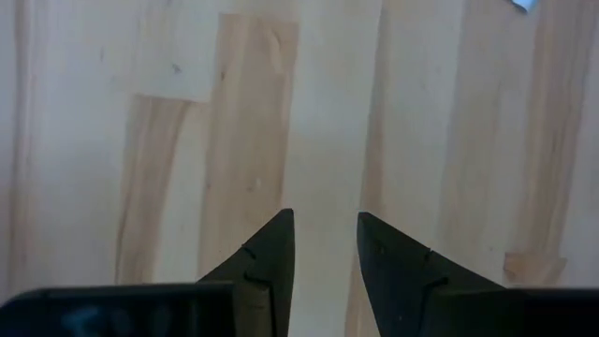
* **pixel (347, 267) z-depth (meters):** 0.172
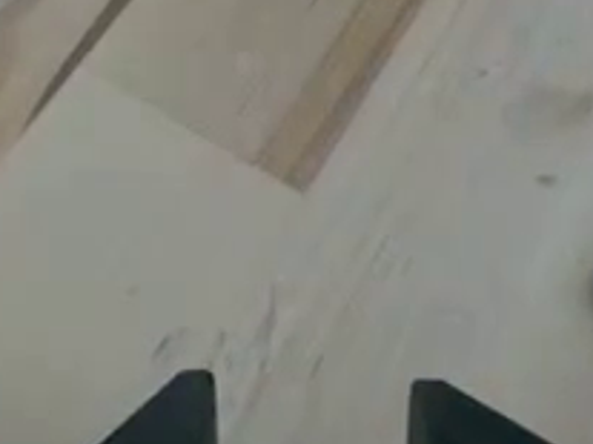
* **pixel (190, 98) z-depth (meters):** 0.155
